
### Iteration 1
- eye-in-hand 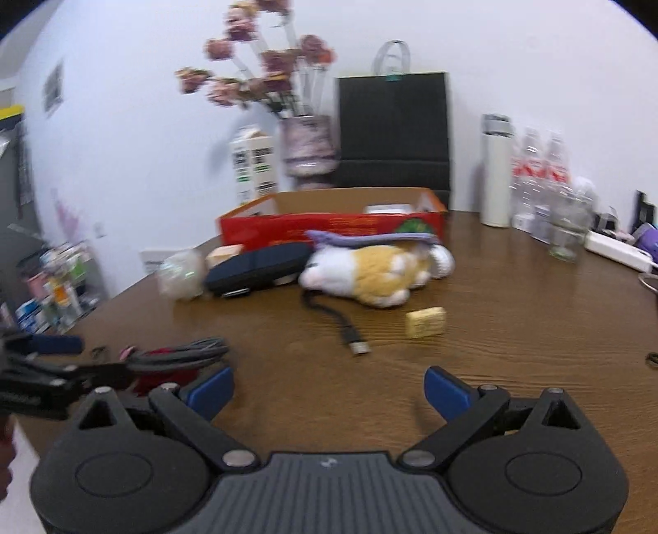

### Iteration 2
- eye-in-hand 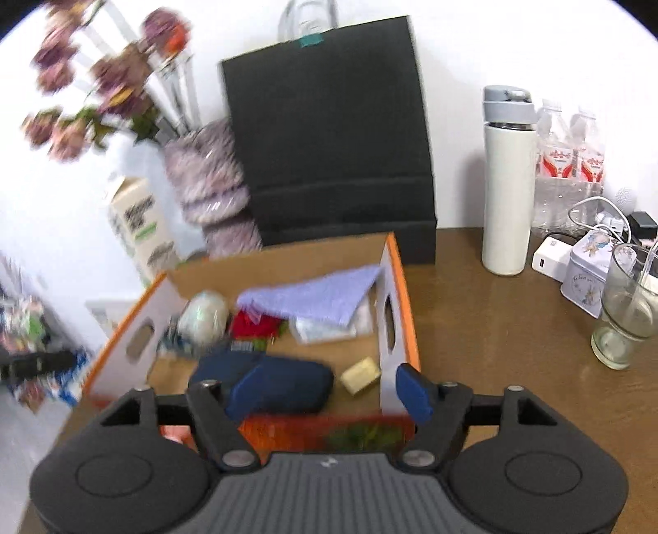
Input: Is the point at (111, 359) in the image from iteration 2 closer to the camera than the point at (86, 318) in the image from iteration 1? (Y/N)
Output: Y
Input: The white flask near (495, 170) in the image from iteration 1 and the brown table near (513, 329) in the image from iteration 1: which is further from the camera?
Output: the white flask
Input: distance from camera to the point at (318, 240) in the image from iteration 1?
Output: 341 mm
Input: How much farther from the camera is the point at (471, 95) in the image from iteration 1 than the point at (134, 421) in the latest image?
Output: 468 mm
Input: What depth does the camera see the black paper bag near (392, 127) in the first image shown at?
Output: 558 mm
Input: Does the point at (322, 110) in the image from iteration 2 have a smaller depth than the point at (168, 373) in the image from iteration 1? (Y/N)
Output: N
